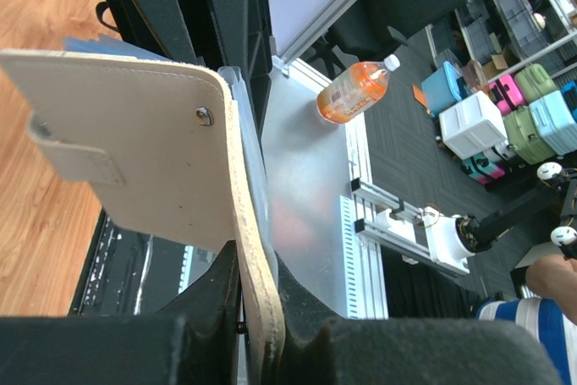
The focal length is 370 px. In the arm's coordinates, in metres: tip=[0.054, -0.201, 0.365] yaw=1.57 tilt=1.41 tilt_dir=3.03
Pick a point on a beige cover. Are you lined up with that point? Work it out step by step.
Beige cover: at (118, 134)
Going straight down, the gripper lands at: (73, 346)
Gap right in the image ≈ -0.062 m (measured in the arm's xy plane; from this camera angle, the point appears right of the landing spot)
Gap up in the image ≈ 0.029 m
Image right, in the arm's axes = (cos(yaw), sin(yaw)) = (cos(1.57), sin(1.57)) = (0.001, 1.000)
Image up, in the arm's axes = (-sin(yaw), cos(yaw)) = (-1.000, 0.001)
Move = gap right * image right + gap up * image up = -0.062 * (0.001, 1.000) + 0.029 * (-1.000, 0.001) = (-0.029, -0.062) m
Target = tip + move = (0.054, -0.201) + (-0.029, -0.062) = (0.025, -0.263) m
Distance to move = sqrt((-0.029)^2 + (-0.062)^2) = 0.068 m
Lined up (within 0.02 m)? 0.068 >= 0.02, so no
